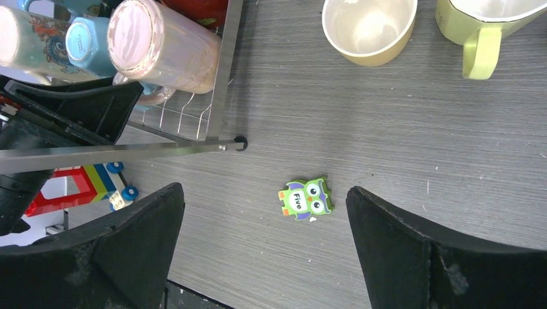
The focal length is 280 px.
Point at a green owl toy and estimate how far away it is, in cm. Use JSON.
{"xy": [306, 196], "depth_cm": 38.0}
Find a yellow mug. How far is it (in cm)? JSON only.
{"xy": [475, 22], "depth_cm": 21.3}
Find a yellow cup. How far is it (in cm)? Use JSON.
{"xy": [367, 25], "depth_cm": 33.7}
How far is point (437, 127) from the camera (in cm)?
32.3
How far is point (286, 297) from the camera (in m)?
0.431
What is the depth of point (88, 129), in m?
0.297
